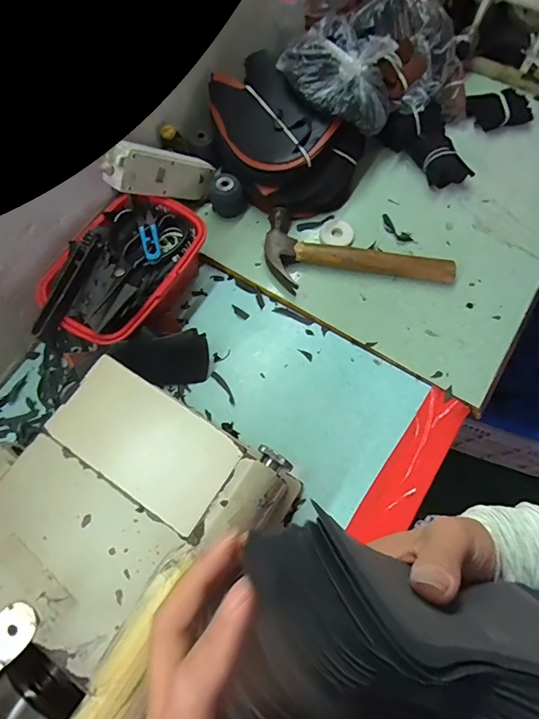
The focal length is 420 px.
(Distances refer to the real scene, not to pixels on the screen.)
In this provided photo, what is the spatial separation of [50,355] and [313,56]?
0.545 metres

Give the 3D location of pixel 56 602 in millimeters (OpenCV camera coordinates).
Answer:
(-178, 202, 350)

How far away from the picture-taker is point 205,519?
0.366 metres

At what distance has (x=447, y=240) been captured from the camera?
62.9 cm

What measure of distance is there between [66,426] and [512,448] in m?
1.076

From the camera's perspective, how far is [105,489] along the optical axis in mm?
380

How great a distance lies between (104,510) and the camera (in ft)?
1.226

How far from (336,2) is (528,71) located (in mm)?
360

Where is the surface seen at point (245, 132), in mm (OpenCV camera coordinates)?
(-34, -328, 607)

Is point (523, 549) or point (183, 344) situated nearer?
point (523, 549)

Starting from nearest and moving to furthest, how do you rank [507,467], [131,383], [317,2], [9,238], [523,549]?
[523,549] < [131,383] < [9,238] < [317,2] < [507,467]

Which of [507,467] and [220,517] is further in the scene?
[507,467]

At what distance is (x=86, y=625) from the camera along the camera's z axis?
342 millimetres

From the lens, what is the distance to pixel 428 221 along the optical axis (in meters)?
0.639

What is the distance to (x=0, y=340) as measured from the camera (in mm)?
544

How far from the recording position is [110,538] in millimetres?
366

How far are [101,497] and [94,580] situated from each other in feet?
0.220

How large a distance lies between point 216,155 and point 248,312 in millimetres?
253

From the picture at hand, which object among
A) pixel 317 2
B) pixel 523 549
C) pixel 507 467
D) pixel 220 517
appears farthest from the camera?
pixel 507 467

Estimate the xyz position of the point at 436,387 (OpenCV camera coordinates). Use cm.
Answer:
(21.7, 3.6, 54.5)

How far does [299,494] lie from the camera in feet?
1.652

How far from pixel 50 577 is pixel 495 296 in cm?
62.0

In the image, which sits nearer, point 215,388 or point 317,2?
point 215,388
